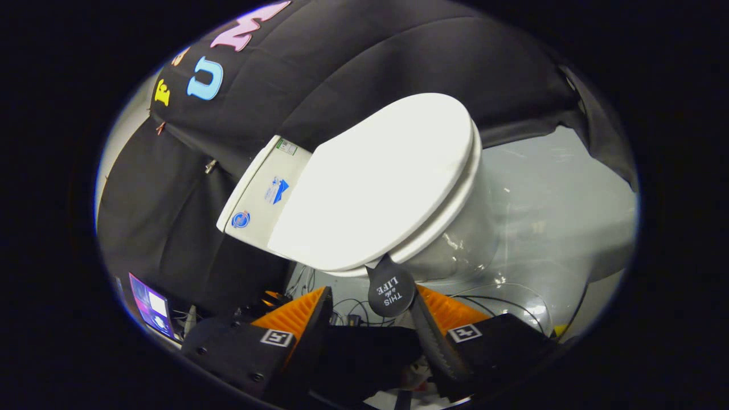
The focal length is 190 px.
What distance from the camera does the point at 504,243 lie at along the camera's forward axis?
15.96 inches

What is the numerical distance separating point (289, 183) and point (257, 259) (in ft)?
3.329

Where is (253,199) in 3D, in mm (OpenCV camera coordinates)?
(-321, -43, 447)

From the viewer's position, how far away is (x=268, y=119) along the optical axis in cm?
67.0

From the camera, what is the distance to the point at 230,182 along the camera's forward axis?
3.511 feet

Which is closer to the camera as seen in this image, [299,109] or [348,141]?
[348,141]

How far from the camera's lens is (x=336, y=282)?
904 mm

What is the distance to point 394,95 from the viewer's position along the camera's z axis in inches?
18.94

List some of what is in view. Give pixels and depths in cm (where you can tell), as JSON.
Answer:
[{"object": "lit screen", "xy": [151, 307]}, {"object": "white bowl", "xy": [464, 239]}, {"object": "glossy grey floor", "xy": [558, 199]}, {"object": "tank", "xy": [256, 193], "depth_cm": 45.4}]

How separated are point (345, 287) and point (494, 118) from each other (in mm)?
1015

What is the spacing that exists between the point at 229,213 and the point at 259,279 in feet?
3.471

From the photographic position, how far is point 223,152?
95.4cm

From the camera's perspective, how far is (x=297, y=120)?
0.658 metres

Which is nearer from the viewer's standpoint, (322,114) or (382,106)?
(382,106)

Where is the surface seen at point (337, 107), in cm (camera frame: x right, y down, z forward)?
(-11.4, -43.4, 57.1)

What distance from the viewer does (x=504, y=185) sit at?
462 millimetres

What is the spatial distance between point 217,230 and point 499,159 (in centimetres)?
158.8

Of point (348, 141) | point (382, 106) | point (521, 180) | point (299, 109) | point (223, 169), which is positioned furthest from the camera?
point (223, 169)
